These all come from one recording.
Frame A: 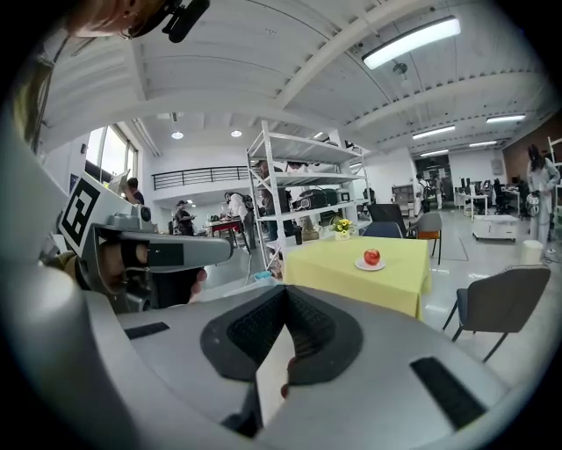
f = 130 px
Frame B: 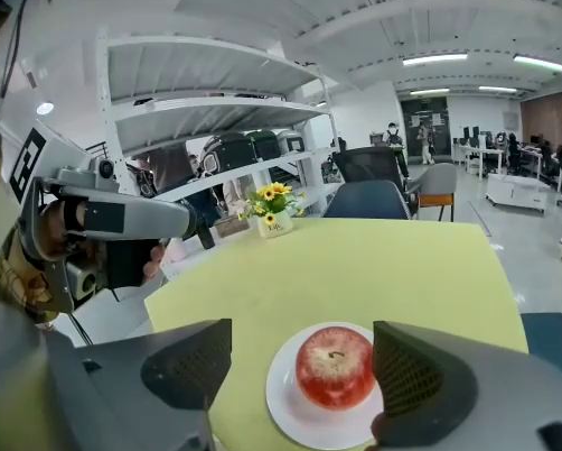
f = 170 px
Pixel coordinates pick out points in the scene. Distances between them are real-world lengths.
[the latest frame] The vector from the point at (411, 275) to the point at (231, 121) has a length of 1.6 m.
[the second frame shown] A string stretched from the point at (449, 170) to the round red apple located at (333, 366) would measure 1.7 m.
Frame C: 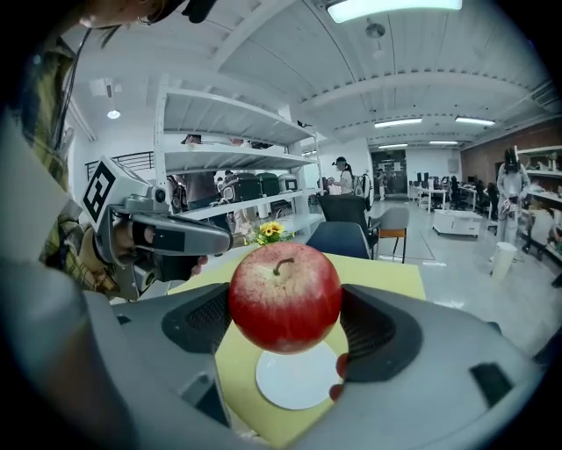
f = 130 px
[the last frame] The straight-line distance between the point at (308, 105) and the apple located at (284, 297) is 3.4 m.
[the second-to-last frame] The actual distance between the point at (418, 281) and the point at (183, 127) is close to 1.5 m.
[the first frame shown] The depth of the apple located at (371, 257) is 0.5 m.
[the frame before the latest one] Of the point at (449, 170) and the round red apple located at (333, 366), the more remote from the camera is the point at (449, 170).
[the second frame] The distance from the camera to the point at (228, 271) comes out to 0.5 m.
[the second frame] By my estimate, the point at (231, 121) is 1.3 m from the camera.
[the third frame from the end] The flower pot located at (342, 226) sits 1.0 m from the camera.
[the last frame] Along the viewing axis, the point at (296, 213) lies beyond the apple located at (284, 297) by 2.5 m.
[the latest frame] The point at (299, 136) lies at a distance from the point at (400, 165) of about 5.3 m.
